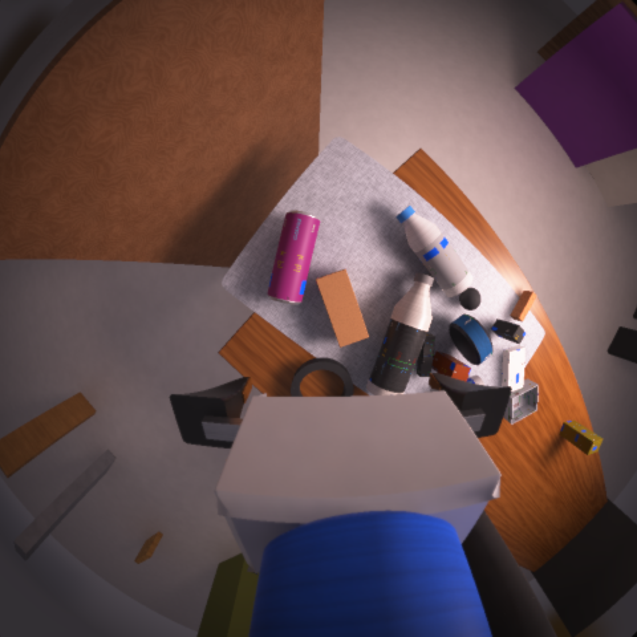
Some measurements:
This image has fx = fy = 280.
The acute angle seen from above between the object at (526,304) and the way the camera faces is 40 degrees.
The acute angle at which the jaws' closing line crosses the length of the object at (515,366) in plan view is 81 degrees.
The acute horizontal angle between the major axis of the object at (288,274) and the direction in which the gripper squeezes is 76 degrees.
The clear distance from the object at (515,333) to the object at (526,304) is 2.4 centimeters.
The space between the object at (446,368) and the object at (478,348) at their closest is 1.5 centimeters.
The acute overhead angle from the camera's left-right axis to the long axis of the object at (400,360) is 73 degrees.
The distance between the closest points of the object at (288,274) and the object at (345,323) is 1.3 centimeters.
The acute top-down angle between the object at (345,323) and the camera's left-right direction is 70 degrees.
